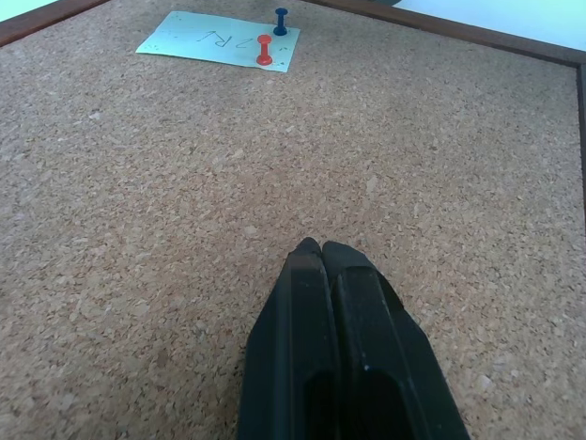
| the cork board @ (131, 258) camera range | 0.10m |
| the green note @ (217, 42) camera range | 0.19m |
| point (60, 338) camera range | 0.09m |
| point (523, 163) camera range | 0.14m |
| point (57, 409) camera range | 0.08m |
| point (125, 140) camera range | 0.14m |
